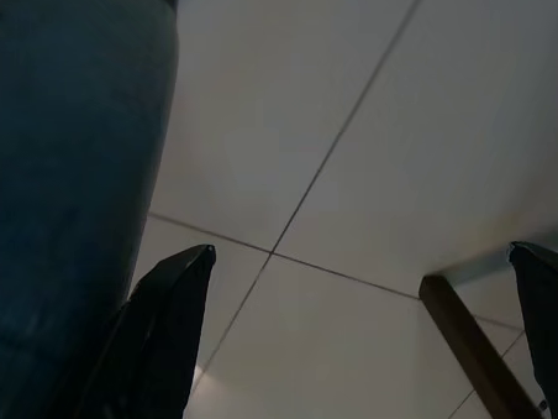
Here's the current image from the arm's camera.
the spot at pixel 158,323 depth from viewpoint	0.081 m
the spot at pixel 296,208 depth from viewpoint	0.705 m
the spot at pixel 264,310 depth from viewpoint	0.789 m
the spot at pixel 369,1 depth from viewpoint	0.554 m
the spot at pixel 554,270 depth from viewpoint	0.093 m
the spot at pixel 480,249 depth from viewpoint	0.816 m
